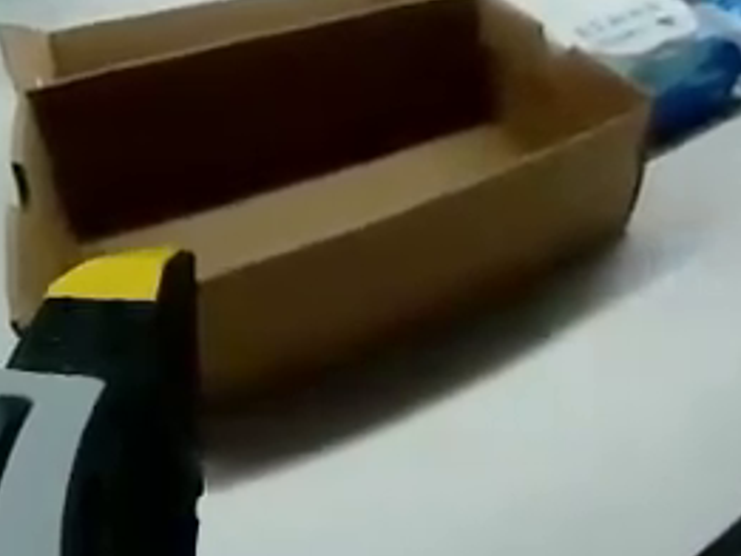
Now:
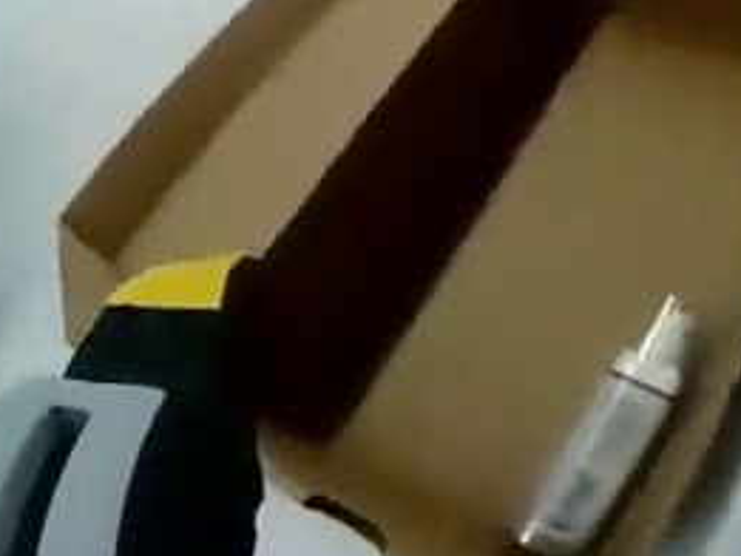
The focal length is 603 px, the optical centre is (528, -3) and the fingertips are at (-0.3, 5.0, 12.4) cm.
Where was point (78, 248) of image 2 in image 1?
[44, 52]
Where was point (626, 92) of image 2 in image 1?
[454, 170]
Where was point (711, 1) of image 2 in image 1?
[549, 129]
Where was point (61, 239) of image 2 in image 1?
[38, 37]
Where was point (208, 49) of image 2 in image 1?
[210, 3]
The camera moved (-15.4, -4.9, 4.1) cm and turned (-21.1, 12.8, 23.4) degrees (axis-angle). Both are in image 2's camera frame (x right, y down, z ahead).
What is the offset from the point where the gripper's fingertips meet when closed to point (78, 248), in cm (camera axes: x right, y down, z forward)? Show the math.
Match in image 1: (44, 52)
Lens distortion: too large to triangulate
Estimated depth ≈ 22.6 cm
Right of the camera ≈ -23.3 cm
Down from the camera ≈ 13.0 cm
From the fingertips = (right, down, depth) − fingertips = (-23.3, 13.0, 22.6) − (-0.3, 5.0, 12.4) = (-23.0, 8.0, 10.2) cm
Would the fingertips close on that exact spot? no
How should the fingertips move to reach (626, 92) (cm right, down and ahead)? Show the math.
Match in image 1: (454, 170)
Lens distortion: small
Corrected for the turn = (454, 170) rotated by (21.1, -12.8, -23.4) degrees = (351, -6)
Parallax in x = 351 − 626 = -275 px
Pixels from centre = 351 − 528 = -177 px
Depth = (focal length × move right − pixels from centre × move ahead) / parallax = (603 × (-15.4) − (-177) × 4.1) / (-275) = (-9286.2 − (-725.7)) / (-275) = -8560.5 / (-275) = 31.1 cm
Right of the camera = (x − centre x) × depth / focal length = (626 − 528) × 31.1 / 603 = 5.1 cm
Down from the camera = (y − centre y) × depth / focal length = (92 − (-3)) × 31.1 / 603 = 4.9 cm
From the fingertips = (right, down, depth) − fingertips = (5.1, 4.9, 31.1) − (-0.3, 5.0, 12.4) = (5.4, -0.1, 18.7) cm
Would the fingertips close on that exact spot? no
